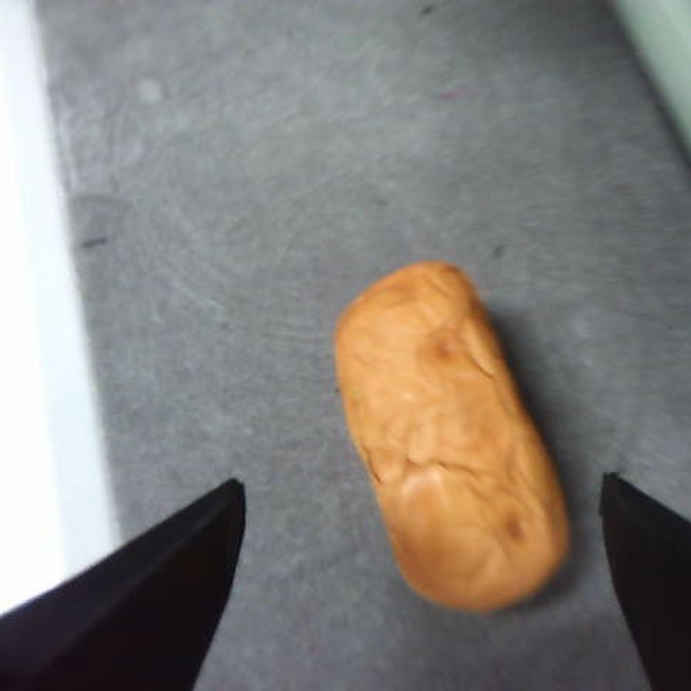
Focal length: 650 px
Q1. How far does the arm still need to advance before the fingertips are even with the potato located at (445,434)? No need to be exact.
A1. approximately 0.03 meters

